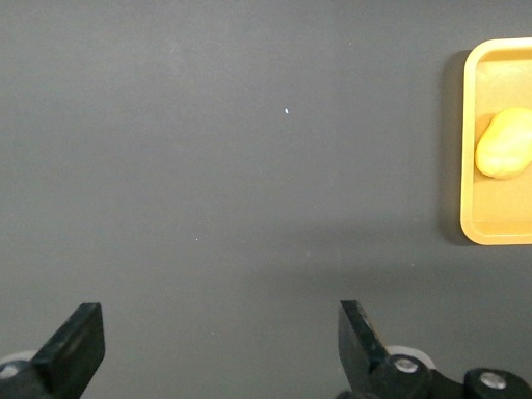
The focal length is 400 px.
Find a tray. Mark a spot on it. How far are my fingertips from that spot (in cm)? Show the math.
Where the fingertips would meet: at (222, 328), depth ≈ 16.4 cm
Tray: at (529, 208), depth ≈ 54.5 cm
Forward = object depth - fingertip depth = 54.5 - 16.4 = 38.1 cm
Right of the fingertips ≈ 39.5 cm
Down from the fingertips ≈ -1.8 cm
Total distance = √(forward² + right² + down²) = √(38.1² + 39.5² + (-1.8)²) = 54.9 cm
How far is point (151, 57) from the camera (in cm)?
54.7
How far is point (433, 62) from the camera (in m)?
0.528
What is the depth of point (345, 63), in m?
0.535
